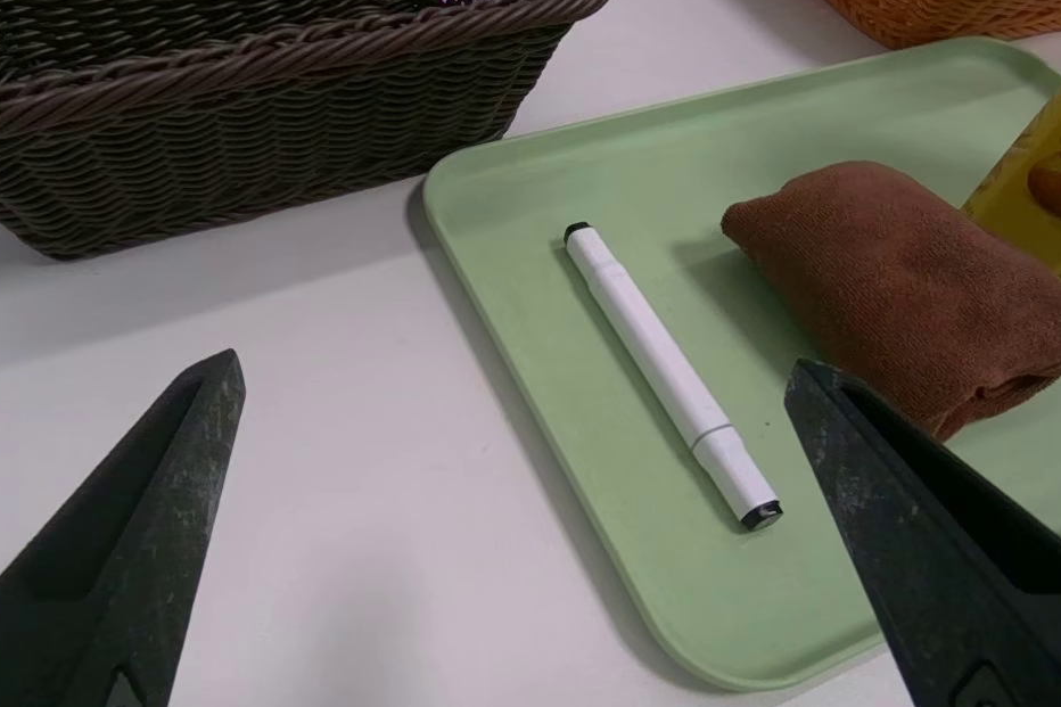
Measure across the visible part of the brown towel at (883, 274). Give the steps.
True size ≈ 12.6 cm
Edge pixels: (771, 195), (1043, 388)
Size in pixels = √((1043 − 771)² + (388 − 195)²) = 334 px
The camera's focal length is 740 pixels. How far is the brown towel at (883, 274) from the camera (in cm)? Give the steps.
Depth = focal length × true size ÷ size in pixels = 740 × 12.6 ÷ 334 = 27.9 cm
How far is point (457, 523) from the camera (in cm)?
26.3
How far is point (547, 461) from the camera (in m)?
0.278
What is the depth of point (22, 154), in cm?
25.2
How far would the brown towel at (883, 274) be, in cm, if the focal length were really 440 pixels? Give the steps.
Depth = focal length × true size ÷ size in pixels = 440 × 12.6 ÷ 334 = 16.6 cm
